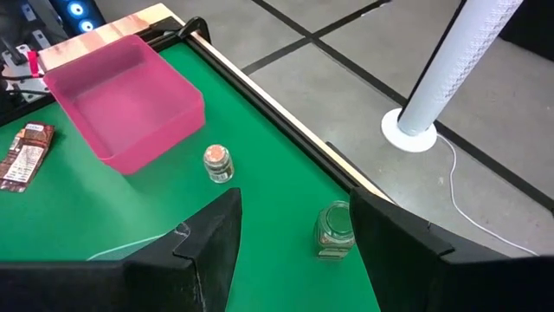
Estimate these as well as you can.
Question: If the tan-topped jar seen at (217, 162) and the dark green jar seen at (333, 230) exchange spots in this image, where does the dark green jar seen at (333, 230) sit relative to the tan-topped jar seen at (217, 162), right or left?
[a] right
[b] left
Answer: b

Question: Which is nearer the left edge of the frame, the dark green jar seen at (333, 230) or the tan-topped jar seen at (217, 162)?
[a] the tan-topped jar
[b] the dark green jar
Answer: a

